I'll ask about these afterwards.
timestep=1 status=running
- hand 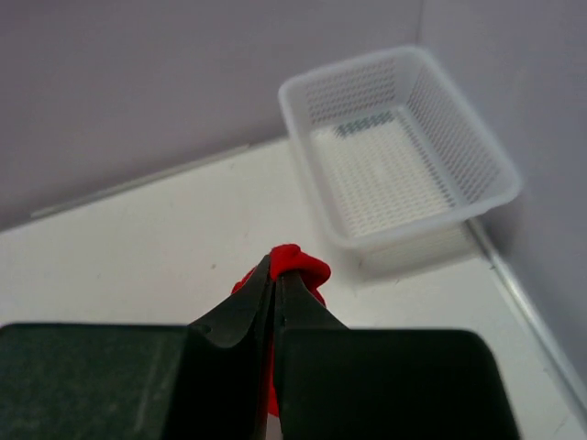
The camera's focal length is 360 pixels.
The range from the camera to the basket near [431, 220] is 45 centimetres.
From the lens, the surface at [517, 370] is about 44 centimetres away.
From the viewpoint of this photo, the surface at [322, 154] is 66 centimetres away.
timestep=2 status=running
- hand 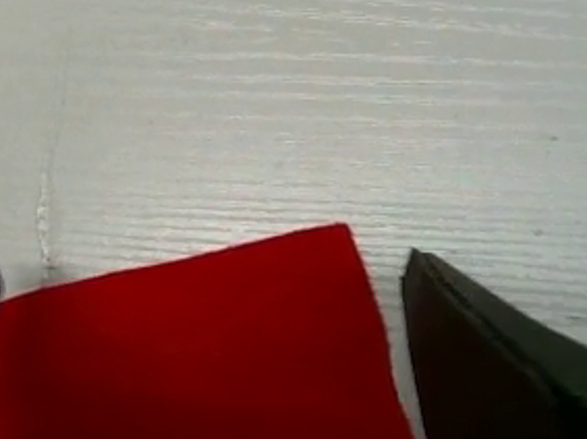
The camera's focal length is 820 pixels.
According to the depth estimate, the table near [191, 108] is 17 centimetres from the camera.
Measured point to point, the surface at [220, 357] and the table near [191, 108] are 5 centimetres apart.
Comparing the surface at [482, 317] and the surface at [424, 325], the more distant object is the surface at [424, 325].
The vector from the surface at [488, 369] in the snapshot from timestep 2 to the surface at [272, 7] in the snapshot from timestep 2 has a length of 10 centimetres.
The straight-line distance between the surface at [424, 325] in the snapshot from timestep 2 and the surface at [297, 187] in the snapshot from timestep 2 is 4 centimetres.
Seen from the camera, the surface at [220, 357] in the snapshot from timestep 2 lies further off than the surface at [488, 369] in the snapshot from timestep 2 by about 5 centimetres.
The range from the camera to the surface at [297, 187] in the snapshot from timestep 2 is 16 centimetres.
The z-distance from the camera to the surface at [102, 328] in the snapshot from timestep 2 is 16 centimetres.
